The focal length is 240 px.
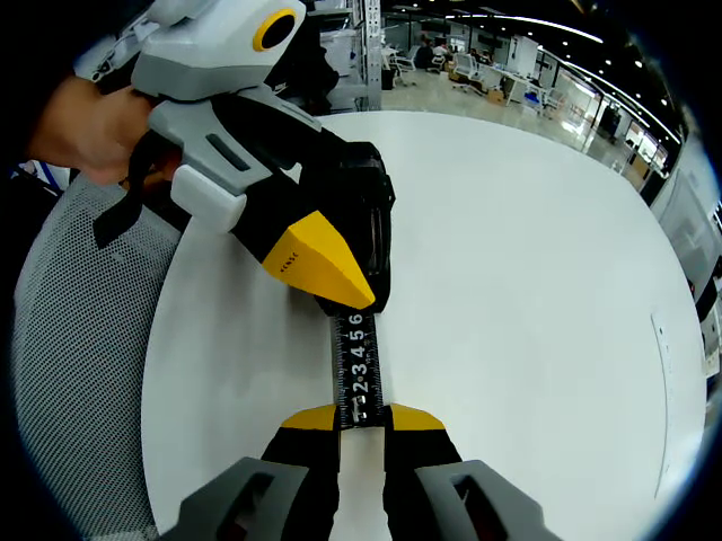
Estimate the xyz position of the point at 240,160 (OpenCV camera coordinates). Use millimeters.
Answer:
(-50, -51, 77)

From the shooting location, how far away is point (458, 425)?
4.57 inches

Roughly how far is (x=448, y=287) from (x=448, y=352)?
0.046 meters

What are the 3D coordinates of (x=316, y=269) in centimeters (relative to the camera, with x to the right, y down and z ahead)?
(-1.9, -0.7, 9.4)

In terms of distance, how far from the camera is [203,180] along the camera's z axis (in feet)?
0.212

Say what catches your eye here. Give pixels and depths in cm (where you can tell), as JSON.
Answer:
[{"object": "blade", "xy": [357, 362], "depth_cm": 11.6}, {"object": "case", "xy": [364, 220], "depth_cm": 10.5}, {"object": "grey mesh chair", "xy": [78, 339]}]

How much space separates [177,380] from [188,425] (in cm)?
3.6

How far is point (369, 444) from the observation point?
0.115 meters

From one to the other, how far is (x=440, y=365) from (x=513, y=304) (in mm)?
74

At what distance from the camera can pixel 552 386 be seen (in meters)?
0.119

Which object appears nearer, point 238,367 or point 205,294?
point 238,367

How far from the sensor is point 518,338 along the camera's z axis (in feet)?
0.456

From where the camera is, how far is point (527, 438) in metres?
0.105

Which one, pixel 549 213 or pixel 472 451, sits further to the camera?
pixel 549 213

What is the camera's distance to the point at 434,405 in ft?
0.405

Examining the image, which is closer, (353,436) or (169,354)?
(353,436)

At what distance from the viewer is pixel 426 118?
0.337 metres

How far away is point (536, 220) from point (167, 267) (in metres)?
0.405
